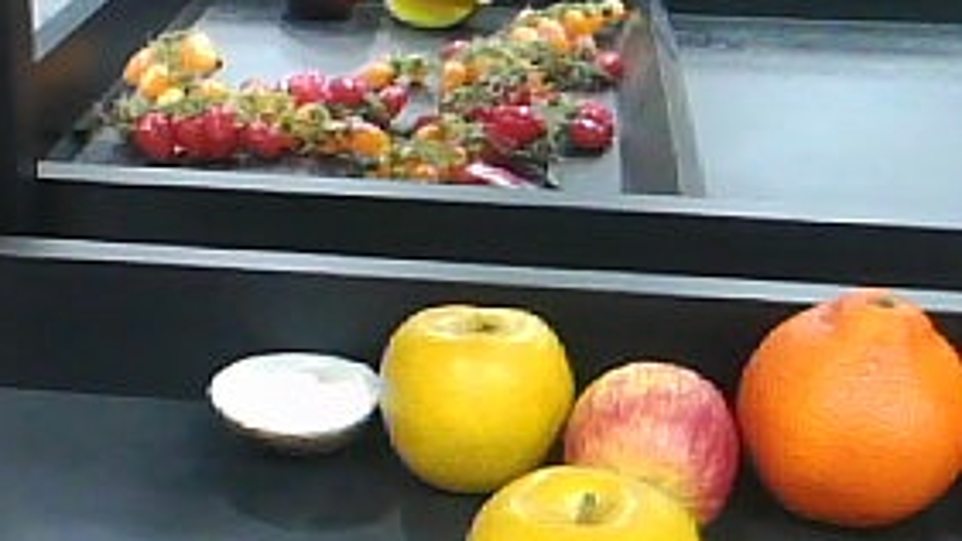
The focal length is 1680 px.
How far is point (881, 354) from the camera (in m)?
0.67
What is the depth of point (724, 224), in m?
0.85
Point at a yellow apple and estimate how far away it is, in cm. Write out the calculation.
Location: (474, 374)
Opposite edges: (381, 398), (573, 398)
Size in the image = 573 − 381 = 192 px
True size ≈ 8.0 cm
Distance = focal length × true size / size in the image = 1680 × 8.0 / 192 = 70.0 cm
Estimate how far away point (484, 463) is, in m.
0.69
